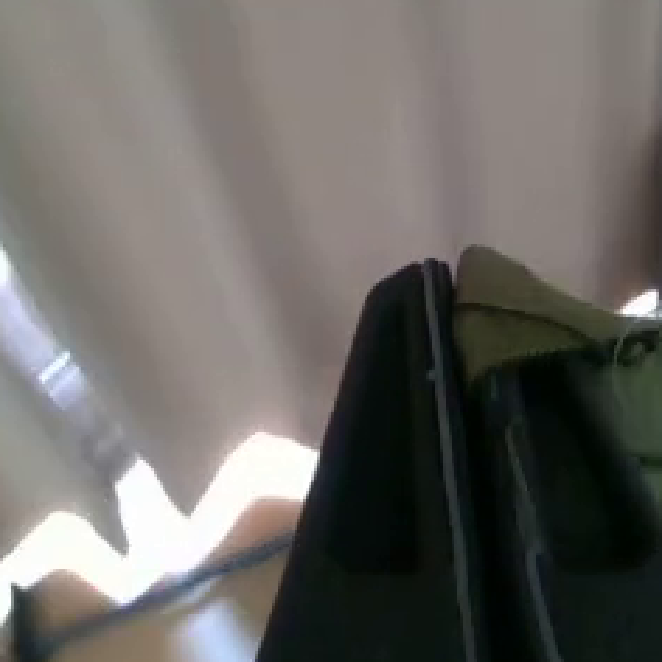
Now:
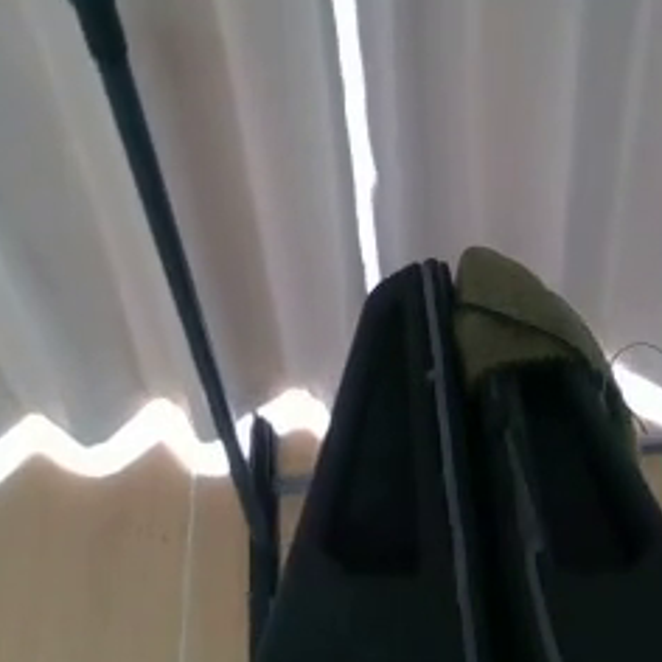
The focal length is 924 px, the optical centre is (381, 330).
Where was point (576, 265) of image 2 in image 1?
[289, 308]
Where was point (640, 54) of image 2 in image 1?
[256, 60]
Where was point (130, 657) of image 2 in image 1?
out of view
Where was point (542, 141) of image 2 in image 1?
[184, 184]
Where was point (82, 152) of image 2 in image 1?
out of view
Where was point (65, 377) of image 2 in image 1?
out of view
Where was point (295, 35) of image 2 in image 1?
out of view
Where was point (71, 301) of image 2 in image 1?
out of view
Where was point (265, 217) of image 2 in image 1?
out of view
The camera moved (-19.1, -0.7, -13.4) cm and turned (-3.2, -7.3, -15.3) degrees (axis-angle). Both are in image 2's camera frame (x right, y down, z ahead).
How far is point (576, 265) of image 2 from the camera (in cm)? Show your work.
Match in image 1: (289, 308)
Lens distortion: small
Corrected for the turn = (289, 308) rotated by (3.2, 7.3, 15.3) degrees = (421, 249)
Disparity in x = 421 - 576 = -155 px
Pixels from centre = 421 - 381 = 40 px
Depth = (focal length * move right - pixels from centre * move ahead) / disparity = (924 * (-19.1) - 40 * (-13.4)) / (-155) = (-17648.4 - (-536)) / (-155) = -17112.4 / (-155) = 110.4 cm
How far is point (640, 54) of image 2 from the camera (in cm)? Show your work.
Match in image 1: (256, 60)
Lens distortion: small
Corrected for the turn = (256, 60) rotated by (3.2, 7.3, 15.3) degrees = (455, -3)
Disparity in x = 455 - 640 = -185 px
Pixels from centre = 455 - 381 = 74 px
Depth = (focal length * move right - pixels from centre * move ahead) / disparity = (924 * (-19.1) - 74 * (-13.4)) / (-185) = (-17648.4 - (-991.6)) / (-185) = -16656.8 / (-185) = 90.0 cm
